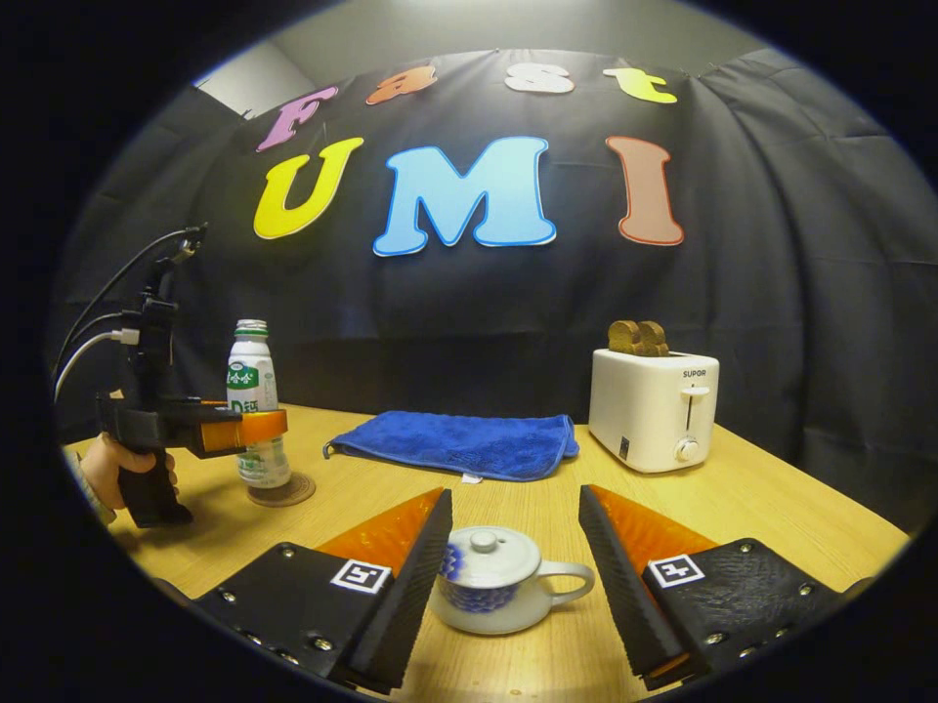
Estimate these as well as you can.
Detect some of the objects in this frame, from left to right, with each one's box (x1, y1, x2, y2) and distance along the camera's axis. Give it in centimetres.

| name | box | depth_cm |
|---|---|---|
| brown round coaster | [246, 473, 316, 507] | 27.2 |
| colorful letter cutout | [254, 138, 363, 239] | 52.2 |
| blue towel | [323, 411, 578, 481] | 38.6 |
| colorful letter cutout | [373, 137, 556, 257] | 54.1 |
| white toaster | [588, 350, 719, 473] | 33.1 |
| colorful letter cutout | [606, 136, 684, 246] | 55.2 |

